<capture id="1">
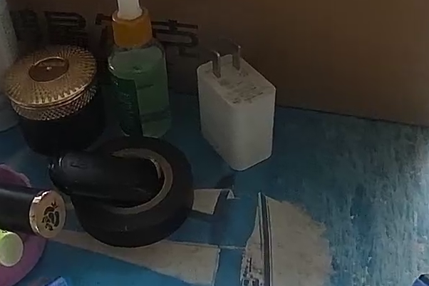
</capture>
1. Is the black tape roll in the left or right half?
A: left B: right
A
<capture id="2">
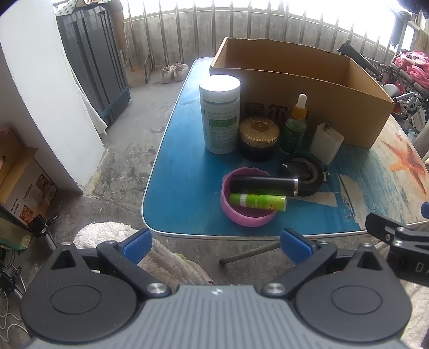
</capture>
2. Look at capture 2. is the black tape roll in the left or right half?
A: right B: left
A
